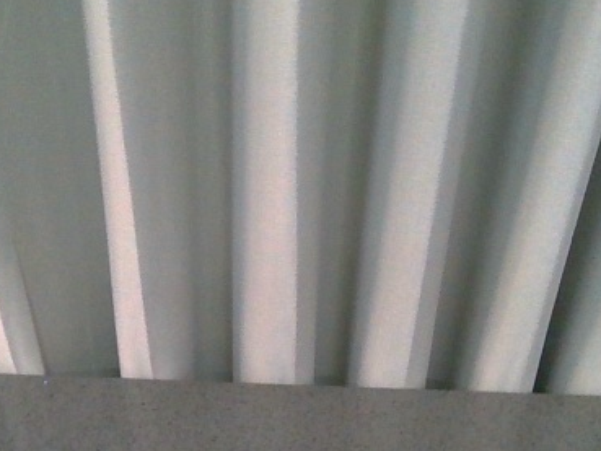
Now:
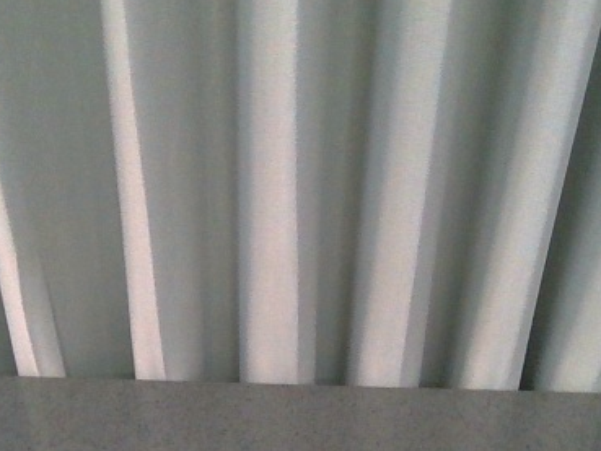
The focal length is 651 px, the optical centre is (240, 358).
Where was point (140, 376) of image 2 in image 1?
[126, 374]
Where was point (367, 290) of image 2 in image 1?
[371, 285]
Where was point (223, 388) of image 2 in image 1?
[215, 388]
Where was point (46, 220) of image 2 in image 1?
[22, 205]
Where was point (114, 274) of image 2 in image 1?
[97, 264]
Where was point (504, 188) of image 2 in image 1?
[524, 174]
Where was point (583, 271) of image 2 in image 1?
out of view
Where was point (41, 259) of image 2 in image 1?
[17, 248]
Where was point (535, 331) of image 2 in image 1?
[551, 329]
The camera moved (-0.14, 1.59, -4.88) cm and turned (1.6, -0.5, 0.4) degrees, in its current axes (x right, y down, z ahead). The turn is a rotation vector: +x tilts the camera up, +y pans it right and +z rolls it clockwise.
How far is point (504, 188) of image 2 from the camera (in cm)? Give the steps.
Match in image 1: (524, 174)
Lens distortion: small
Without the rotation = (524, 174) rotated by (-1.6, 0.5, -0.4) degrees = (527, 191)
Shift in x = 527 - 504 = 23 px
Pixels from centre = 527 - 240 = 287 px
Depth = (focal length · move right - pixels from centre · move ahead) / shift = (651 · (-0.14) - 287 · (-4.88)) / 23 = (-91.14 - (-1400.56)) / 23 = 1309.42 / 23 = 56.9 cm
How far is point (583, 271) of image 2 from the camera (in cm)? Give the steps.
Match in image 1: out of view, so can't triangulate
Depth ≈ 59.2 cm
